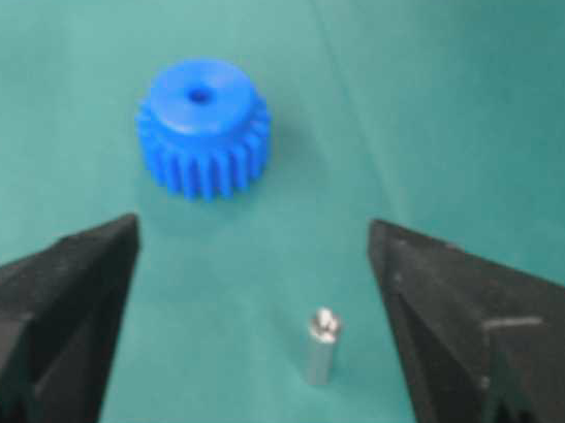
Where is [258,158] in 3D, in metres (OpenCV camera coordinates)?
(-0.012, -0.026, 0.329)

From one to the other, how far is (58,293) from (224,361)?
7.41 inches

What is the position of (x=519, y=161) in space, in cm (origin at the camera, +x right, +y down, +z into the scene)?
(12.3, -2.6, 35.4)

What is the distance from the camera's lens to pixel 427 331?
5.01 inches

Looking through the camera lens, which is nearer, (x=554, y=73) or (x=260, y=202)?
(x=260, y=202)

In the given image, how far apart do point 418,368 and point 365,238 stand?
7.65 inches

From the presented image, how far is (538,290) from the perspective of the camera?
4.21 inches

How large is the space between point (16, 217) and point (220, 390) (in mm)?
136

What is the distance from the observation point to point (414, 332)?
13.2 centimetres

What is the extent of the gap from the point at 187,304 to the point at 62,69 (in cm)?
17.5

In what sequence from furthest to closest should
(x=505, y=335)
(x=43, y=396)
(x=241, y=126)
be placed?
1. (x=241, y=126)
2. (x=43, y=396)
3. (x=505, y=335)

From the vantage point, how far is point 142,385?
27.8 centimetres

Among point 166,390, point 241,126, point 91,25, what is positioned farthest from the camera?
point 91,25

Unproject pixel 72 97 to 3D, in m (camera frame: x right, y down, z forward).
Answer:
(-0.118, -0.064, 0.376)

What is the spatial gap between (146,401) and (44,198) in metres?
0.121

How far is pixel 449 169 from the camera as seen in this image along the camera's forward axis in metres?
0.350

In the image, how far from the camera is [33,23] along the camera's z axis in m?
0.412

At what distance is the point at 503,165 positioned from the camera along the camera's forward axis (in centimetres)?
35.2

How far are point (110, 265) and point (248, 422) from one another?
161 millimetres

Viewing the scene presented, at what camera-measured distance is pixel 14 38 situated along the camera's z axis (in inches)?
15.87

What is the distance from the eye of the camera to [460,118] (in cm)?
37.2

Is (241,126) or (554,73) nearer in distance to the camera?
(241,126)

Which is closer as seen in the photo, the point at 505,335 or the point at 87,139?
the point at 505,335
